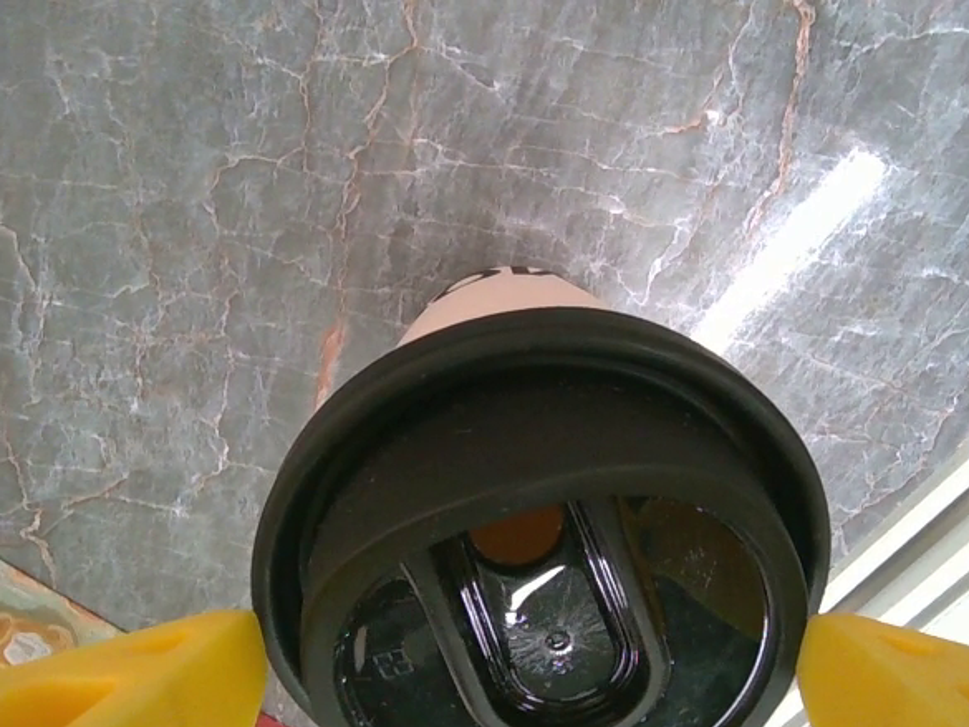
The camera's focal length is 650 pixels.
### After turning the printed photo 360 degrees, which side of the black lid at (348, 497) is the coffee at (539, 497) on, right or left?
right

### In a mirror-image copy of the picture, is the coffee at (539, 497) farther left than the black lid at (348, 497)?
yes

